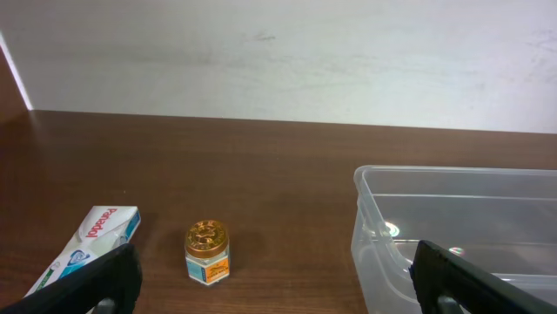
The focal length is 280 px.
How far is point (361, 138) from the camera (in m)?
0.573
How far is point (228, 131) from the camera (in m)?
0.575
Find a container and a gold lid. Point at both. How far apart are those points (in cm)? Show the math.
Container: pixel (482, 210), depth ~ 30.8 cm
Gold lid: pixel (207, 232), depth ~ 26.3 cm
Gap across the image ~ 29.1 cm
Depth gap = 30.8 - 26.3 = 4.5 cm
Straight-line distance = sqrt(gap across the image**2 + depth gap**2) = sqrt(29.1**2 + 4.5**2) = 29.4 cm
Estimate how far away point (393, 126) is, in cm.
63.0
